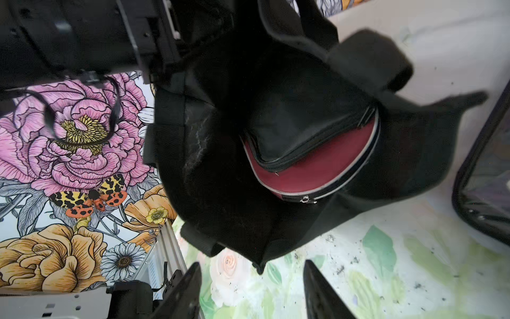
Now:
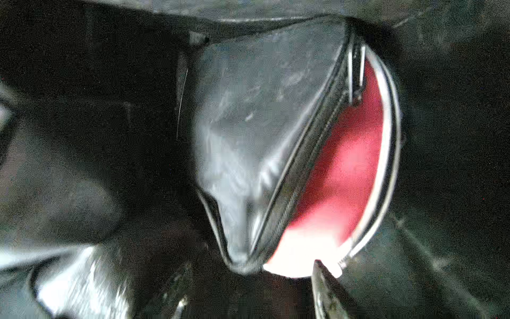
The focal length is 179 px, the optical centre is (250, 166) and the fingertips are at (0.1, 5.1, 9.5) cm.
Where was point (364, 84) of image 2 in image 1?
[366, 123]
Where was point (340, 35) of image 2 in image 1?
[368, 100]
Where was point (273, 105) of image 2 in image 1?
[326, 107]
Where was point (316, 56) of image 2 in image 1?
[355, 100]
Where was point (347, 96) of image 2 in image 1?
[357, 123]
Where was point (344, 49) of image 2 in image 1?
[367, 105]
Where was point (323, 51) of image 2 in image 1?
[359, 101]
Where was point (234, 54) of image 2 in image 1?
[317, 76]
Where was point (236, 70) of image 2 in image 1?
[313, 80]
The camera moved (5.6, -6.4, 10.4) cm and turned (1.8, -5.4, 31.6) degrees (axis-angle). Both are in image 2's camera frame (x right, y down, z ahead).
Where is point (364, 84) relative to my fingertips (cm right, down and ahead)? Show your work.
Match in image 1: (366, 123)
Lens distortion: small, but non-square pixels can throw off triangulation
Depth by eye ≈ 9.6 cm
Right of the camera ≈ 6.1 cm
Down from the camera ≈ -4.1 cm
Offset = (right, down, depth) - fingertips = (6.1, -4.1, 9.6) - (0.1, 5.1, 9.5) = (6.0, -9.2, 0.1) cm
Would the fingertips close on that exact spot? no
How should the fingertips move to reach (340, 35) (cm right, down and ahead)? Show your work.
Match in image 1: (368, 100)
Lens distortion: small
Corrected for the turn = (368, 100) rotated by (-1.8, 5.4, -31.6) degrees = (336, 44)
Parallax in y = 44 - 35 = 9 px, too small to triangulate
Depth by eye ≈ 9.3 cm
Right of the camera ≈ 4.7 cm
Down from the camera ≈ -6.4 cm
Offset = (right, down, depth) - fingertips = (4.7, -6.4, 9.3) - (0.1, 5.1, 9.5) = (4.6, -11.5, -0.2) cm
Would the fingertips close on that exact spot? no
